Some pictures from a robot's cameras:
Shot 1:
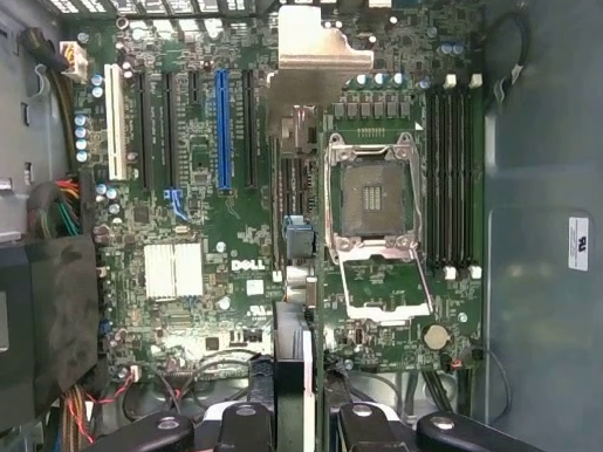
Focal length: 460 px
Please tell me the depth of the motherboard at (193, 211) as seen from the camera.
~35.7 cm

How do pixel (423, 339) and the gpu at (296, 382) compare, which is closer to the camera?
the gpu at (296, 382)

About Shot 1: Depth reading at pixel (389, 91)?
~36.7 cm

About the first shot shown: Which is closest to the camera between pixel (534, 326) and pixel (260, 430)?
pixel (260, 430)

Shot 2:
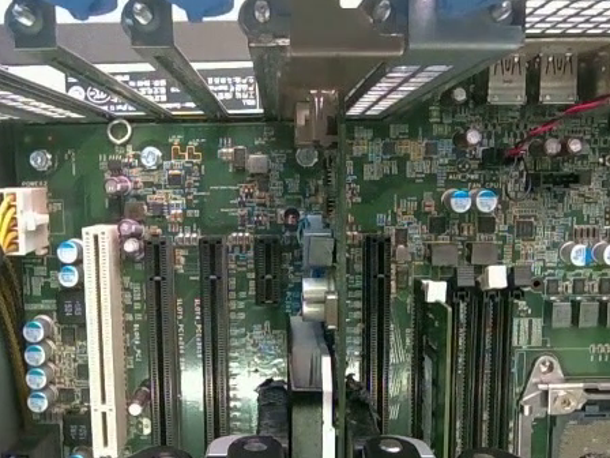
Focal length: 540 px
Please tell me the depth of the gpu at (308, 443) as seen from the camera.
~13.1 cm

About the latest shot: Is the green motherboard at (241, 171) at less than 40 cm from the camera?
yes

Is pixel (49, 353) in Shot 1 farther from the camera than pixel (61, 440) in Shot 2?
yes

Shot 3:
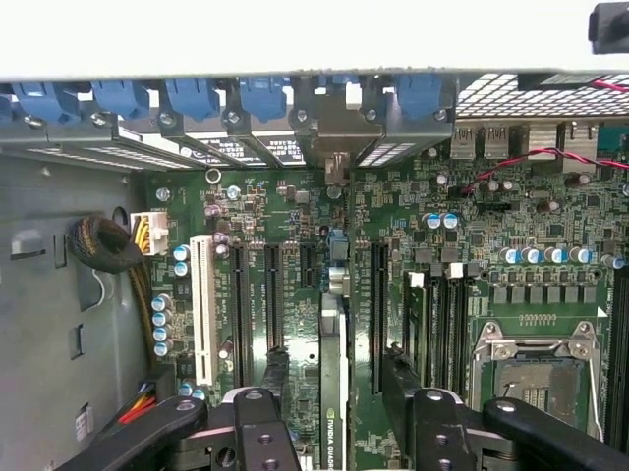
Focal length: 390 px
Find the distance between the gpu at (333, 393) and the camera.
~16.4 cm

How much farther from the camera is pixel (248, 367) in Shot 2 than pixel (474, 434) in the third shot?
11.5 cm

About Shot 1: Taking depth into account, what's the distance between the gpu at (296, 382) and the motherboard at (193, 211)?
~24.8 cm

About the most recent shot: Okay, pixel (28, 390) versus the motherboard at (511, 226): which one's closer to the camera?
pixel (28, 390)

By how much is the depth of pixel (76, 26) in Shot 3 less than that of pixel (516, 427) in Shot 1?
26.4 cm

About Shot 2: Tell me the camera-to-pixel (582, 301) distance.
~20.7 cm

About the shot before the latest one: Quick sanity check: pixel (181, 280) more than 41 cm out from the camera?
no

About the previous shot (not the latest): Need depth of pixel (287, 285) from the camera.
~20.4 cm

